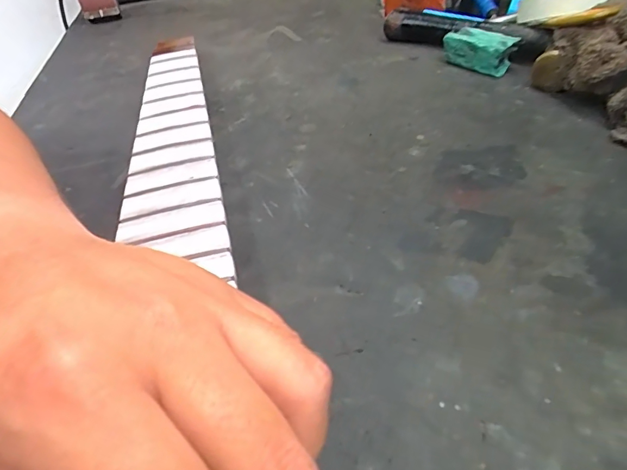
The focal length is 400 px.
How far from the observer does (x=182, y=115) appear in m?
0.289

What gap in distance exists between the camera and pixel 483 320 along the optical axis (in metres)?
0.168

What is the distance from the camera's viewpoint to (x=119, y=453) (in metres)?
0.073

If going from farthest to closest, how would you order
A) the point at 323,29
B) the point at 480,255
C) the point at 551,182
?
the point at 323,29 > the point at 551,182 > the point at 480,255

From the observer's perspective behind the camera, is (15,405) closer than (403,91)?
Yes

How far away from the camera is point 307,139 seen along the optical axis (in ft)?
0.981

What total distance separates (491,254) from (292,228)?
105mm

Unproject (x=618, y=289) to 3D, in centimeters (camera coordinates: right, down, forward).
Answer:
(13.2, 2.3, 17.4)

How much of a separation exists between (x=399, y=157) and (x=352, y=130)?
0.052 m

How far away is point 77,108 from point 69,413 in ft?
1.287

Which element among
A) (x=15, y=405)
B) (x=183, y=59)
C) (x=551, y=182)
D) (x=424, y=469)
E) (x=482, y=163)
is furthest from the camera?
(x=183, y=59)

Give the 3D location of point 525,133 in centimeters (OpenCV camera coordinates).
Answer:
(14.4, -6.9, 27.3)

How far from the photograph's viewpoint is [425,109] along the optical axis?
1.025 feet

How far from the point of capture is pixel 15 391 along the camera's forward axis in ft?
0.244

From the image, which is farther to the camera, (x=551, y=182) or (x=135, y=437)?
(x=551, y=182)

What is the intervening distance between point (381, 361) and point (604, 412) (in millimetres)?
76

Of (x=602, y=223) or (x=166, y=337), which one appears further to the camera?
(x=602, y=223)

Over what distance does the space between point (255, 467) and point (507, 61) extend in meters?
0.375

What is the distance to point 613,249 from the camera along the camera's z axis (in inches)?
7.45

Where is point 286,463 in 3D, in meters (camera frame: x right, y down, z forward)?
(-0.006, 0.049, 0.086)

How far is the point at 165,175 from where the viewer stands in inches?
8.98

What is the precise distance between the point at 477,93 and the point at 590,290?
0.204 m

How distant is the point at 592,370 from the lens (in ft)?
0.484
